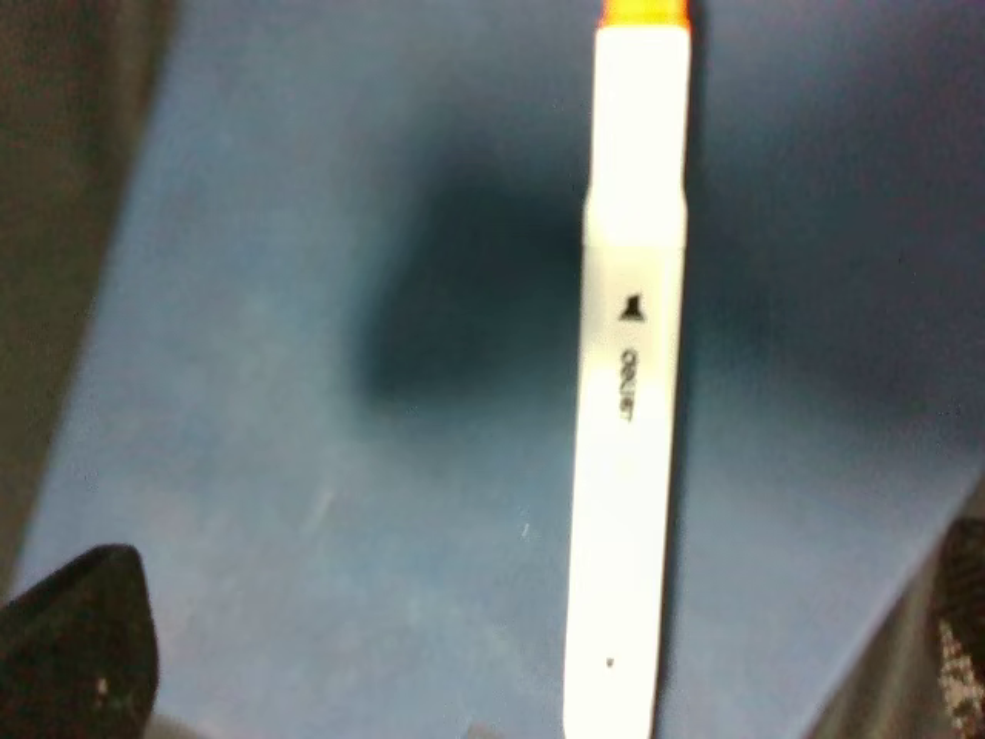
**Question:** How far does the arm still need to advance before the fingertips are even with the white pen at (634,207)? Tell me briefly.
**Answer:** The white pen at (634,207): 5.5 centimetres.

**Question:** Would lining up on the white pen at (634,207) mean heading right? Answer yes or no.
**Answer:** yes

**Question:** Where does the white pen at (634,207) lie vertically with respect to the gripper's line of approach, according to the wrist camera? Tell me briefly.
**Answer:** About 4.0 centimetres up.

